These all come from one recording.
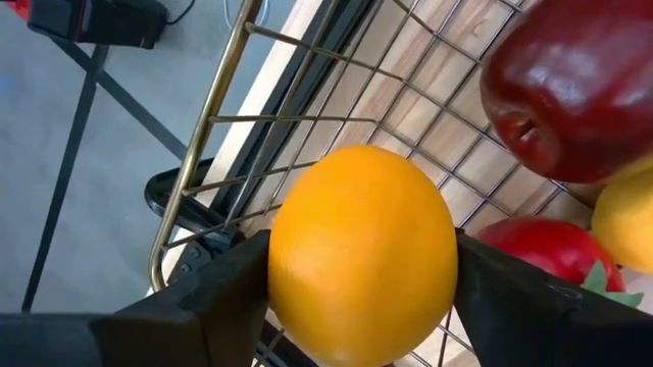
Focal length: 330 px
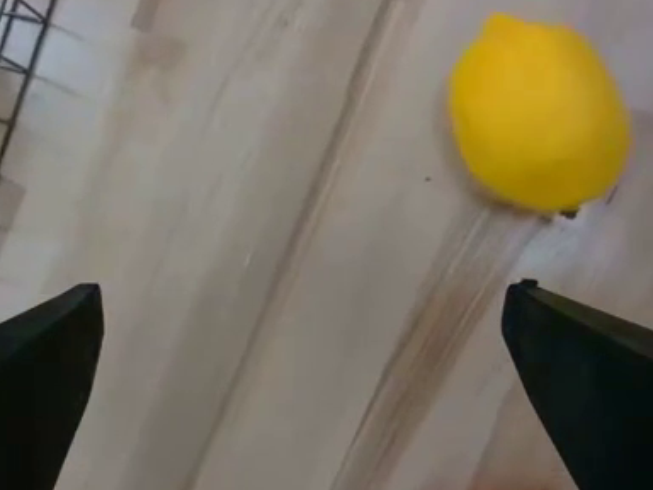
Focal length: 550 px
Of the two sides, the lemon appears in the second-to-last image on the right.
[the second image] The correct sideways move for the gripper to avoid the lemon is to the left.
